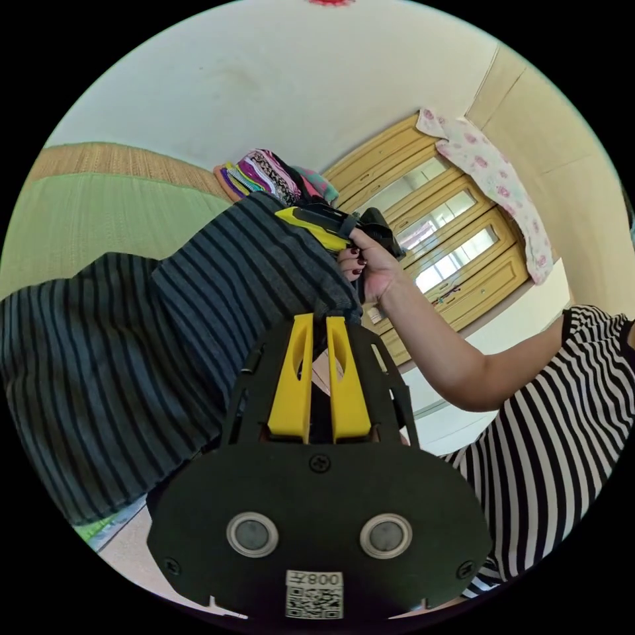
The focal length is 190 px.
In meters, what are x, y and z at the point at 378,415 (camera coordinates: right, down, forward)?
(0.023, 0.036, 0.066)

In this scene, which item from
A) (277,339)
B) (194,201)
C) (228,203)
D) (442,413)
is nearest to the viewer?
(277,339)

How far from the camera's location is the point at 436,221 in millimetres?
1309

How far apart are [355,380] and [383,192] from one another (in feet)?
5.954

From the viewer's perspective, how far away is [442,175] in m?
1.104

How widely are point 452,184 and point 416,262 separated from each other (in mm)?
845

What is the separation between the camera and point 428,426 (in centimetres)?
190.2

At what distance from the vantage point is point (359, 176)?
130.4 centimetres

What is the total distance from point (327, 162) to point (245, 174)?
3.125 ft

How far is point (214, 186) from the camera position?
706 millimetres

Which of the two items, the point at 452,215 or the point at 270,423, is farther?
the point at 452,215

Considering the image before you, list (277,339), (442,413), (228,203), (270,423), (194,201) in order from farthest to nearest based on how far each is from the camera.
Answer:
(442,413), (228,203), (194,201), (277,339), (270,423)

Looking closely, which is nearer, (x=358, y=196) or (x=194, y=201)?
(x=194, y=201)

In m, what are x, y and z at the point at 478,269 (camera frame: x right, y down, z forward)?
(1.450, -0.502, 1.287)

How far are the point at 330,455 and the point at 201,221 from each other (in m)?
0.749

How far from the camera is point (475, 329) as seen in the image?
1.384 metres

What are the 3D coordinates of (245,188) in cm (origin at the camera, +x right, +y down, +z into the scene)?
(-38.4, -70.1, 76.1)

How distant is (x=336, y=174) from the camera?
1.346 m

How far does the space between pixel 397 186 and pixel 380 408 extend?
1.866 m

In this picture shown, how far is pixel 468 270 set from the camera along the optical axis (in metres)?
1.324

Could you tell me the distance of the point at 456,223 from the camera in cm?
124.5

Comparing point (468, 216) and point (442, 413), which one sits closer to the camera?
point (468, 216)

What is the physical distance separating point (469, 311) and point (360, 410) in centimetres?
194.9
